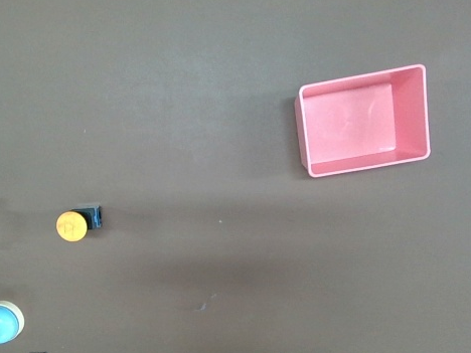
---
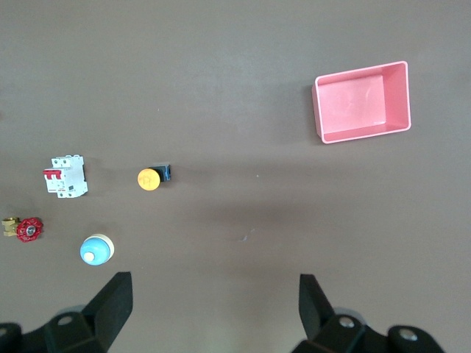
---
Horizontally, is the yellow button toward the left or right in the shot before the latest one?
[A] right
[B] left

B

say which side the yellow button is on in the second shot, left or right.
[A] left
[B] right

A

